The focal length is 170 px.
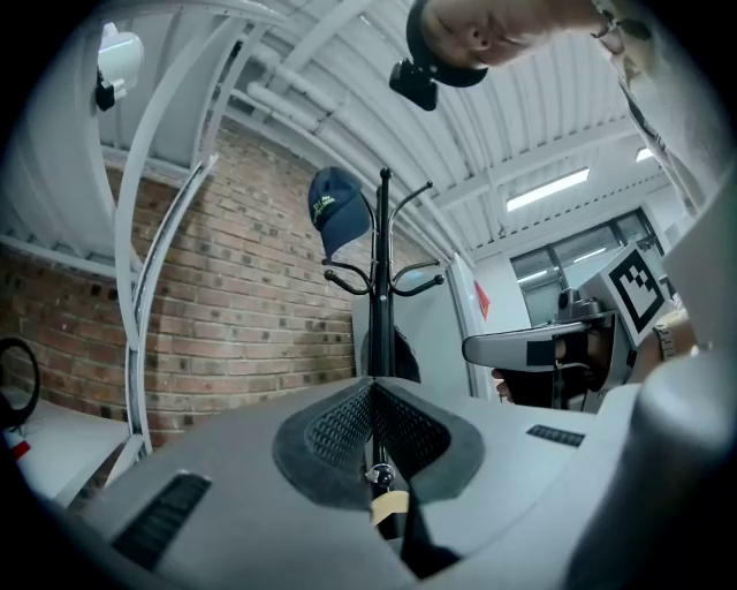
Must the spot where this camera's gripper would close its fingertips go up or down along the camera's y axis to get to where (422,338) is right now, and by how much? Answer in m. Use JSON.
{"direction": "down", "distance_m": 0.111}

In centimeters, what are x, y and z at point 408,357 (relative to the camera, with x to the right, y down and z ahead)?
(9.0, 15.9, 40.0)

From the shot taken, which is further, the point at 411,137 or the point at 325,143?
the point at 411,137

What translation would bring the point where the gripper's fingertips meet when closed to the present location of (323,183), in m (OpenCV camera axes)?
(-0.115, -0.296, 0.235)

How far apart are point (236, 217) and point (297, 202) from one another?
36.9 centimetres

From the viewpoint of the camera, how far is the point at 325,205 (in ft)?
1.041

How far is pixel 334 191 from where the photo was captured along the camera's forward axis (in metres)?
0.332

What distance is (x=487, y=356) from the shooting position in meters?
0.124

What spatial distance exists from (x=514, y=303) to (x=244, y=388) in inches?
146.10

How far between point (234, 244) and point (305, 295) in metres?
0.368

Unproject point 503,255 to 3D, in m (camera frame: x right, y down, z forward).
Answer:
(2.586, -0.716, 2.871)

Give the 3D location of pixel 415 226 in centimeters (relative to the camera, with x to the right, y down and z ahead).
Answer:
(49.3, -73.1, 183.8)

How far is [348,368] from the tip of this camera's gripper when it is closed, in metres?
0.790

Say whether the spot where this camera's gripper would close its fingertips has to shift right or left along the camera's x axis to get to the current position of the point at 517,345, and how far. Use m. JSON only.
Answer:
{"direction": "right", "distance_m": 0.106}

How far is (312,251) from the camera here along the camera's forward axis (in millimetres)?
862

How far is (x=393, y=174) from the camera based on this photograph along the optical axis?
1219mm

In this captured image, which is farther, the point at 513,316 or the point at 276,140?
the point at 513,316

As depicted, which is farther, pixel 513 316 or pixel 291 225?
pixel 513 316

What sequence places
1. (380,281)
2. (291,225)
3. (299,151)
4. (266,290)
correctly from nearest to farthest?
(380,281) → (266,290) → (291,225) → (299,151)

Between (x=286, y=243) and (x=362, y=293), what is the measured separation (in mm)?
590

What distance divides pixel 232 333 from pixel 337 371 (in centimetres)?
48.2

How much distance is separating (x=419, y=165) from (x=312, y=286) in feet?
5.290

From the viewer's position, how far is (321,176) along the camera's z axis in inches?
14.02

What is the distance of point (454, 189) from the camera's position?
69.41 inches

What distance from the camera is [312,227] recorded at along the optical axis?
35.72 inches

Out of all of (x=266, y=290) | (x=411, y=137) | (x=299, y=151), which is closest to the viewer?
(x=266, y=290)

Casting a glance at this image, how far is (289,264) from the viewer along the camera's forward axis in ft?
2.437
